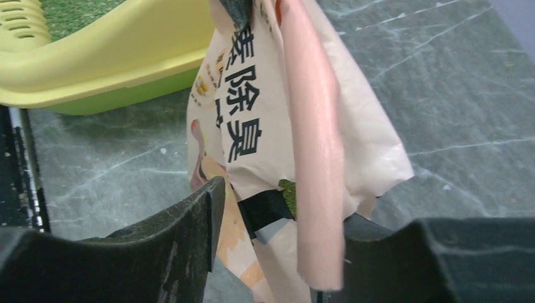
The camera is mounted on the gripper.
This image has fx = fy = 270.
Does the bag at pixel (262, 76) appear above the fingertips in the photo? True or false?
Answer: true
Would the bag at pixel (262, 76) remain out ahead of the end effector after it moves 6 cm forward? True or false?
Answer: false
